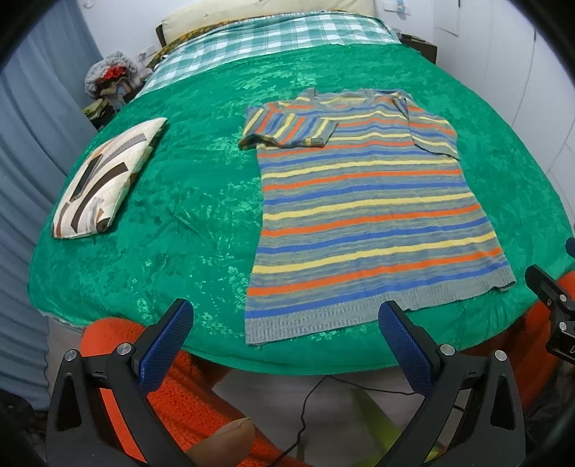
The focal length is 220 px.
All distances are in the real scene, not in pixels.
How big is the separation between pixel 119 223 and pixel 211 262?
25.1 centimetres

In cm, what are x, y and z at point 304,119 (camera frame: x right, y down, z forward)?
(3.9, -22.8, 38.9)

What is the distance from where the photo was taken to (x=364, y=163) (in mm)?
312

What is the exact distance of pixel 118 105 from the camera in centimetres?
131.0

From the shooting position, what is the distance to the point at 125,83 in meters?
1.277

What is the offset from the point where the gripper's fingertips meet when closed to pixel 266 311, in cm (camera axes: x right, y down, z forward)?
(-1.9, 4.5, 9.6)

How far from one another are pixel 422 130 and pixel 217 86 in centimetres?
67.2

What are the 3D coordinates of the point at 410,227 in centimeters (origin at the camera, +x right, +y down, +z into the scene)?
(15.9, -1.1, 24.7)

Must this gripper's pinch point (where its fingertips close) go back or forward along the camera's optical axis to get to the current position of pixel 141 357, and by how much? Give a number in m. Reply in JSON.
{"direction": "back", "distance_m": 0.070}

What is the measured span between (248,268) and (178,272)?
10.0cm

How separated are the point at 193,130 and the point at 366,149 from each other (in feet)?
1.317

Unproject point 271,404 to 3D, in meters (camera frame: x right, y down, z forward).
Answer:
(-0.055, 0.689, 0.713)

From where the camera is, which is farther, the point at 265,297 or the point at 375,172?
the point at 375,172

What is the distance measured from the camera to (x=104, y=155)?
406mm

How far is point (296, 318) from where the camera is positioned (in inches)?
8.59

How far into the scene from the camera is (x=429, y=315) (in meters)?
0.190

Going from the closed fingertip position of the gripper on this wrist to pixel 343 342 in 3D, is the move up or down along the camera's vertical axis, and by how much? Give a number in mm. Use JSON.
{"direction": "down", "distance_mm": 71}

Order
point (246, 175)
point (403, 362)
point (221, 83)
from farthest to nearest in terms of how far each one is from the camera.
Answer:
1. point (221, 83)
2. point (246, 175)
3. point (403, 362)

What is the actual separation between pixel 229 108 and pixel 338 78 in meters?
0.324

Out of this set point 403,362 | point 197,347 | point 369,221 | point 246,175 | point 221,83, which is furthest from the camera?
point 221,83

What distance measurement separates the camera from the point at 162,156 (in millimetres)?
434

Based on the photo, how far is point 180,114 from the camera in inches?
21.68

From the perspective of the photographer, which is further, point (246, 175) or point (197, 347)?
point (246, 175)

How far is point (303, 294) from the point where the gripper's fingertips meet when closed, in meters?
0.105

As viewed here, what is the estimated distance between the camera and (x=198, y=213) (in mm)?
317

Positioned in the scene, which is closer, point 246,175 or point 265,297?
point 265,297

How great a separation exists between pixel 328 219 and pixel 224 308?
0.164 meters
